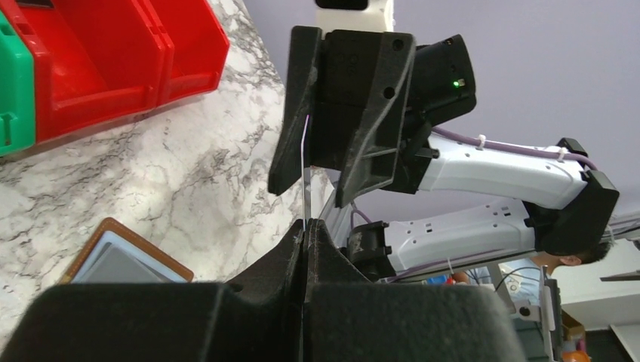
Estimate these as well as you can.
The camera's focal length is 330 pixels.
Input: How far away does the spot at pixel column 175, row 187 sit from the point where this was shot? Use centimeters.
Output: ~36.3 cm
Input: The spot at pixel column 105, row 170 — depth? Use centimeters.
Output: ~29.7 cm
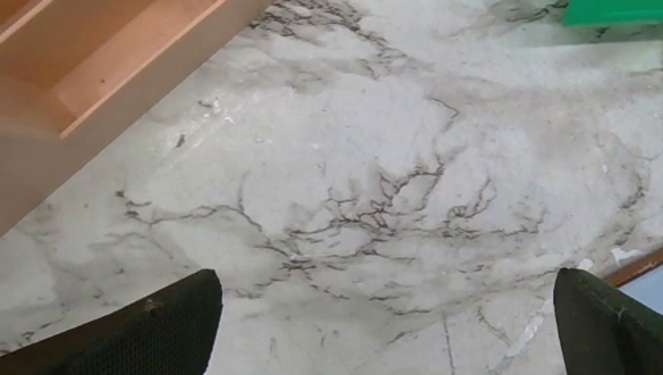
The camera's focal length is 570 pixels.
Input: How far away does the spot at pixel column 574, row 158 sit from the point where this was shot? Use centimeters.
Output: ~26.9 cm
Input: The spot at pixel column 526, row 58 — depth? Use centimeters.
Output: ~27.0 cm
